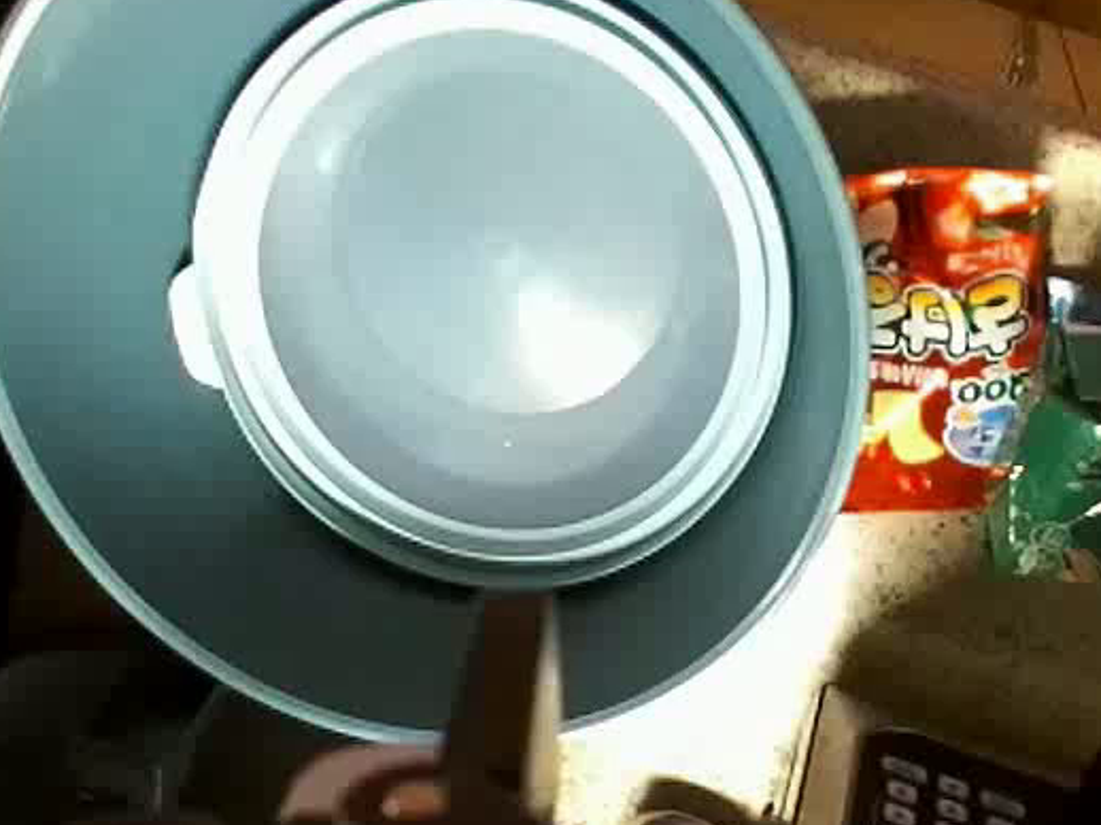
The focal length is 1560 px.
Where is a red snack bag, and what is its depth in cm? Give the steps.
Position in the image: (949, 217)
Edge pixels: (945, 508), (950, 168)
Apparent span = √((950 − 945)² + (508 − 168)²) = 340 px
Physical span ≈ 12.2 cm
Depth = focal length × physical span ÷ apparent span = 1560 × 12.2 ÷ 340 = 56.0 cm
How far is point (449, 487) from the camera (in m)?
0.581
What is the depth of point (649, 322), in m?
0.569
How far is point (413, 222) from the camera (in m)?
0.564
